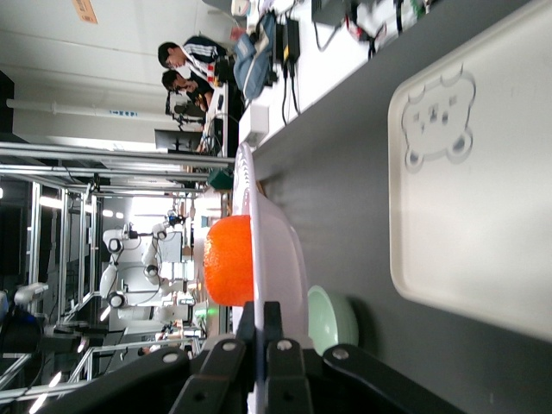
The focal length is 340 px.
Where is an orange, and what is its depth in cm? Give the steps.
Location: (227, 254)
Edge pixels: (226, 217), (229, 305)
Apparent span = √((229 - 226)² + (305 - 217)²) = 88 px
Actual span ≈ 5.7 cm
Depth = focal length · actual span / apparent span = 340 · 5.7 / 88 = 22.0 cm
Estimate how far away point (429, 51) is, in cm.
39.6
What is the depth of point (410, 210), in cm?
41.9
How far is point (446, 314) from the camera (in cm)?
36.3
